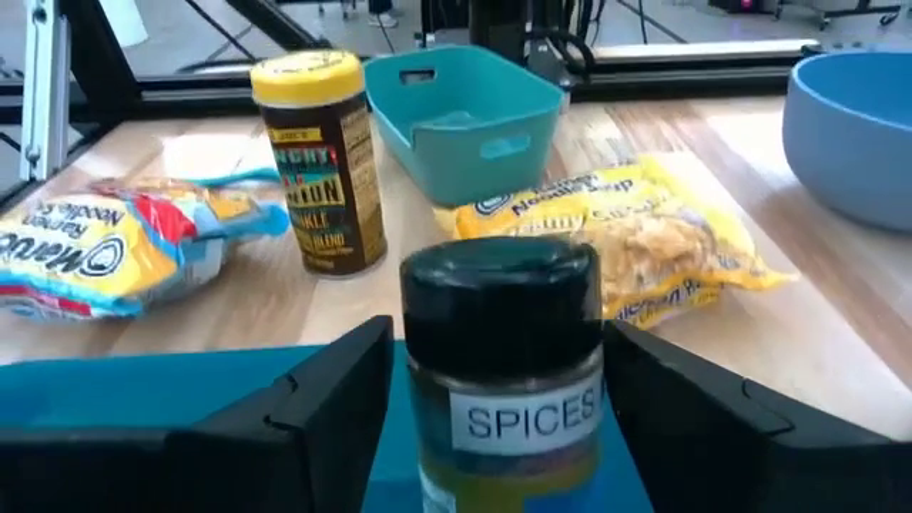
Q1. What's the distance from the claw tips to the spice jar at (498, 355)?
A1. Something like 1.2 in.

